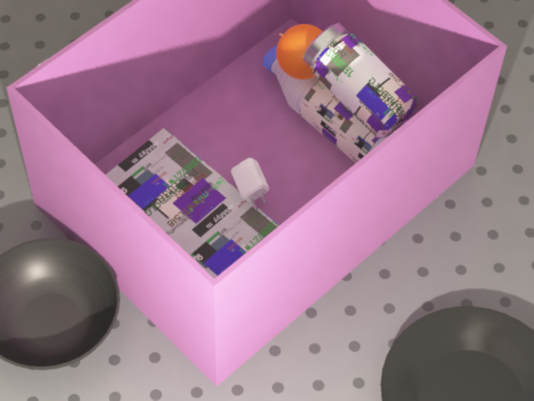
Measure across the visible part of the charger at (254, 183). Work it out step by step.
True span ≈ 3.0 cm
Edge pixels: (239, 190), (264, 179)
Span in the image = √((264 - 239)² + (190 - 179)²) = 27 px
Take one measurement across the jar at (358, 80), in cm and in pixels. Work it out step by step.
True span ≈ 6.0 cm
Edge pixels: (339, 100), (379, 60)
Span in the image = √((379 - 339)² + (100 - 60)²) = 57 px
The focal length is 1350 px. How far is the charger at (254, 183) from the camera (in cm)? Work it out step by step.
Distance = focal length × true span / span in the image = 1350 × 3.0 / 27 = 150.0 cm
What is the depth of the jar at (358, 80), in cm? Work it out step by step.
Distance = focal length × true span / span in the image = 1350 × 6.0 / 57 = 142.1 cm
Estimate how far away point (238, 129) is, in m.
1.565
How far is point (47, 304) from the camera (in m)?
1.441
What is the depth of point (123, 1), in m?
1.665
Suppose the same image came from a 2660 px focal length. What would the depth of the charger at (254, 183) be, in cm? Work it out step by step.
Distance = focal length × true span / span in the image = 2660 × 3.0 / 27 = 295.6 cm
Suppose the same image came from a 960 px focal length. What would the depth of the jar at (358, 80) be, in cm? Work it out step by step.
Distance = focal length × true span / span in the image = 960 × 6.0 / 57 = 101.1 cm
